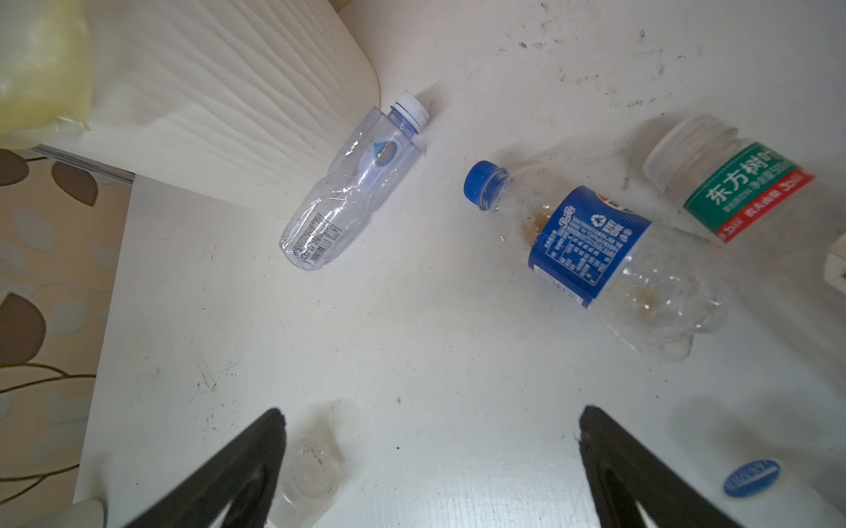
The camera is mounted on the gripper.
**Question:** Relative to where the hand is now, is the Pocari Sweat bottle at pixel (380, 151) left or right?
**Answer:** left

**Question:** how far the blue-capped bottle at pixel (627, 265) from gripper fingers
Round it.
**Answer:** roughly 5in

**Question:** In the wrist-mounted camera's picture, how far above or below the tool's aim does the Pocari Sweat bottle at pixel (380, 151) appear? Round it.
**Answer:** 2in up

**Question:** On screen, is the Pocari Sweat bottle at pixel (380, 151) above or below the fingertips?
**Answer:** above

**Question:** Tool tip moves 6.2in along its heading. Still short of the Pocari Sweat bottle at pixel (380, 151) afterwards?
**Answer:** yes

